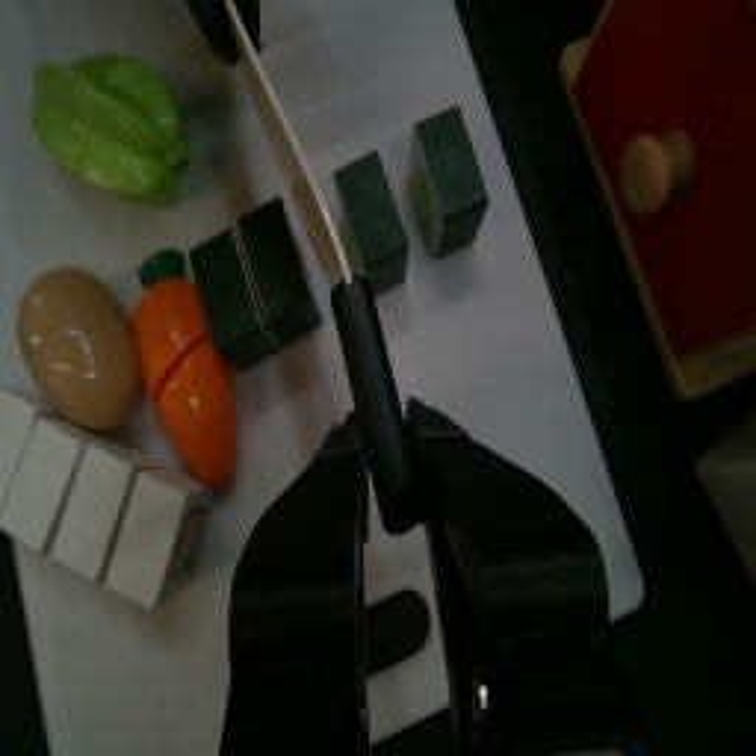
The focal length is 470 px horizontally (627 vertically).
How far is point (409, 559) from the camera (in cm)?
23.1
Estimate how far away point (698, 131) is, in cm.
18.6
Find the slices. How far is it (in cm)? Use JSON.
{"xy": [370, 217], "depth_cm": 21.0}
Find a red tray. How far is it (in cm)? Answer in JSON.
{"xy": [686, 149], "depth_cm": 19.0}
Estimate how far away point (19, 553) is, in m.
0.236
